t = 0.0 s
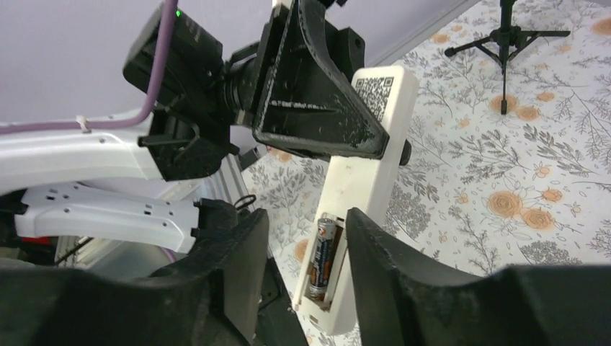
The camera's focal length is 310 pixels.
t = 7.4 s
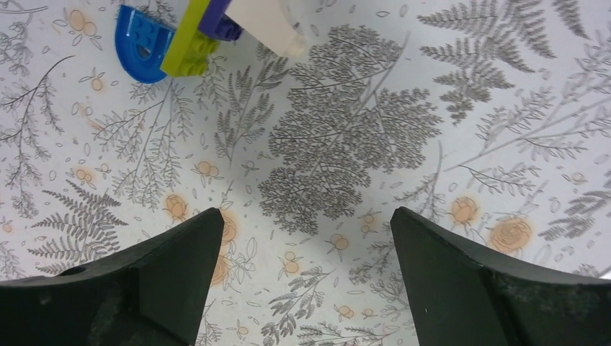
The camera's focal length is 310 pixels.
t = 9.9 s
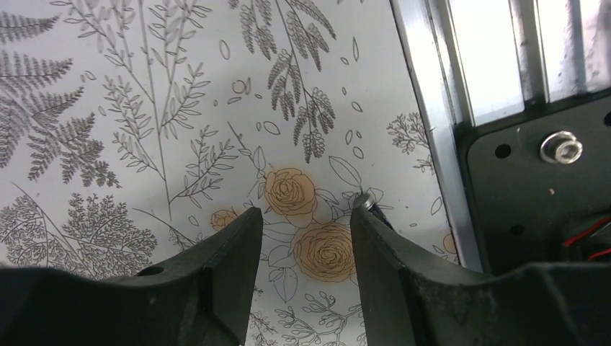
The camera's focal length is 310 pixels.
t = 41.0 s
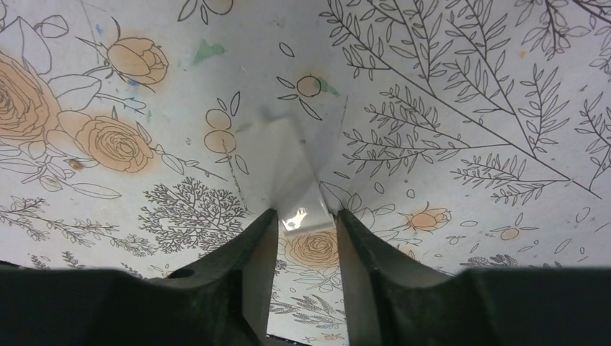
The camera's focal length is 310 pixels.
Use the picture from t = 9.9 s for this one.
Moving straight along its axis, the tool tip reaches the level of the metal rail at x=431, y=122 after 2.6 cm.
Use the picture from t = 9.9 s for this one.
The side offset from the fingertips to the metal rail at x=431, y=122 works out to 5.6 cm right.
